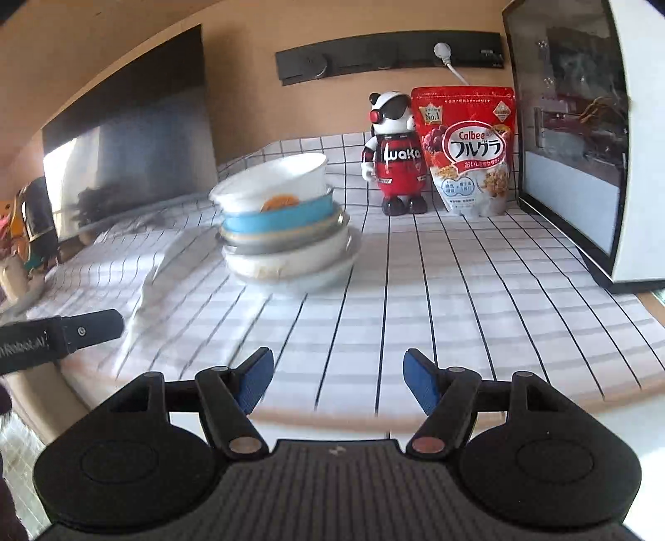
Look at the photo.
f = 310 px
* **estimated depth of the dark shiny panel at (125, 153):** 24.2 inches.
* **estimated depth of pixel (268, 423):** 9.0 inches.
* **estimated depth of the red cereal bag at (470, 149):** 19.4 inches.
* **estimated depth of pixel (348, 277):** 15.8 inches.
